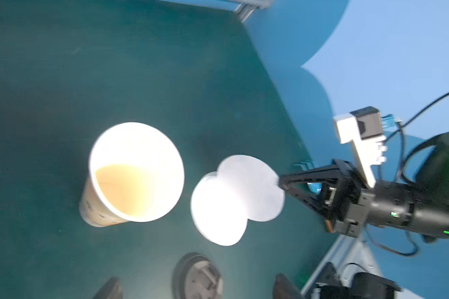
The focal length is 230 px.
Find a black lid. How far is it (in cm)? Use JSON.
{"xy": [196, 278], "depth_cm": 36.0}
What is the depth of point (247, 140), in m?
0.555
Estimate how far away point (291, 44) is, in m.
0.644
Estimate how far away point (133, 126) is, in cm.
21.4
